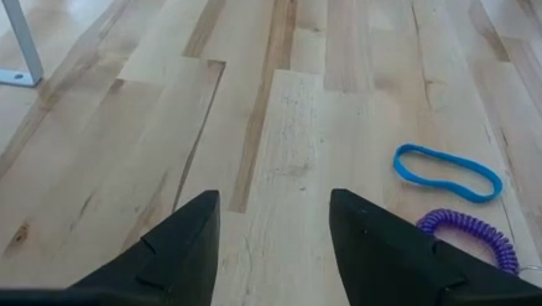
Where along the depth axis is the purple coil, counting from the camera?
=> Around 25.6 centimetres
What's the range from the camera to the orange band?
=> Not in this picture
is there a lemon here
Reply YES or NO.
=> NO
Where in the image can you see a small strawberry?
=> Small strawberry not visible
